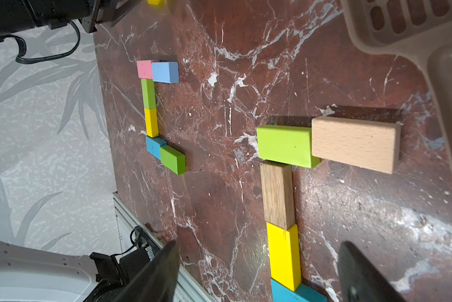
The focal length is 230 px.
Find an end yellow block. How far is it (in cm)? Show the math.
Pixel: (281, 239)
Endpoints: (282, 228), (286, 288)
Apparent size = sqrt((286 - 282)**2 + (288 - 228)**2) = 60 px
Physical size ~ 6.0 cm
Depth = focal length * physical size / apparent size = 230 * 6.0 / 60 = 23.0 cm
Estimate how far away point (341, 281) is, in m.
0.09
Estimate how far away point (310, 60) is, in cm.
19.4
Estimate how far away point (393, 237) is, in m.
0.17
